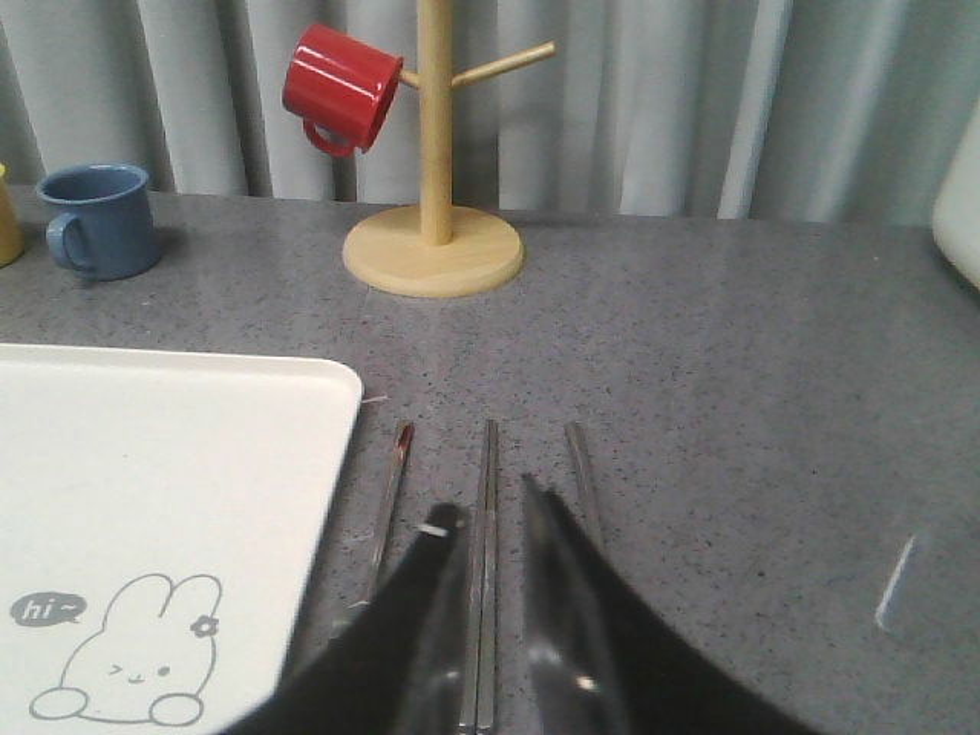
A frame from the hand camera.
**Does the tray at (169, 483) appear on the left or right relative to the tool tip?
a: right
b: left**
b

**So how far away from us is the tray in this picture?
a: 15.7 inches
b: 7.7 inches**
a

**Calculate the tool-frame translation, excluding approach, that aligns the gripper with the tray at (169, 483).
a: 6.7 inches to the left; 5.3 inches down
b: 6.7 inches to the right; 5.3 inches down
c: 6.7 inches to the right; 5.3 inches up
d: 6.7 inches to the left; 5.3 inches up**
a

